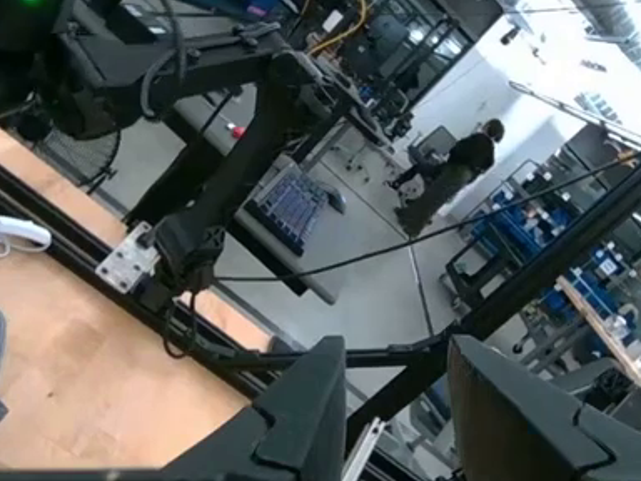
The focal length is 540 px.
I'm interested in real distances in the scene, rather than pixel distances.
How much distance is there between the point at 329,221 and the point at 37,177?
2.611 ft

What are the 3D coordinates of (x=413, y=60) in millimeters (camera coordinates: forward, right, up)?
(4909, 843, 1620)

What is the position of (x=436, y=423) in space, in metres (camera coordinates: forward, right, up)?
(2.102, 0.462, -0.726)

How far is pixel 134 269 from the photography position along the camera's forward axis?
2.588 ft

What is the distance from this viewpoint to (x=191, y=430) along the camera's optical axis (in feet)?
2.22

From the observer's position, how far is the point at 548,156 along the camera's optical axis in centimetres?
499.4

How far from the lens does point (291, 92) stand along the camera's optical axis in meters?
0.58

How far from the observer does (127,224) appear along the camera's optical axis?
91.3 cm

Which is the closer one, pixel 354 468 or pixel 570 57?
pixel 354 468

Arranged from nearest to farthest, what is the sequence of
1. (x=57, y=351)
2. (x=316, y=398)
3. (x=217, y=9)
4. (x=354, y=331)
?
(x=316, y=398) < (x=57, y=351) < (x=217, y=9) < (x=354, y=331)

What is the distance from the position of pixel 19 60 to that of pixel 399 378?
611 mm

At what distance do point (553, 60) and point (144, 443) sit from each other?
5.26 metres

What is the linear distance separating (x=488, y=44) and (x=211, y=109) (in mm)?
4437

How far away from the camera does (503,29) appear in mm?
4913

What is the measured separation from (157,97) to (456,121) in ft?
16.01

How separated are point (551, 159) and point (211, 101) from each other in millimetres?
4504

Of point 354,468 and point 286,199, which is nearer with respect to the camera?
point 354,468

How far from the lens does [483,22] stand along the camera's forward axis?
4.92 m

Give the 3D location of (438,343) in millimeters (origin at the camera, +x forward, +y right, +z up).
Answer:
(762, 169, -147)

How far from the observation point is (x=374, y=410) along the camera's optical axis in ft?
2.64

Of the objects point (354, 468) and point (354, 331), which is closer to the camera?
point (354, 468)

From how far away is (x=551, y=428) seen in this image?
0.07 metres

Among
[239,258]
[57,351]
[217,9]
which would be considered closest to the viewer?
[57,351]
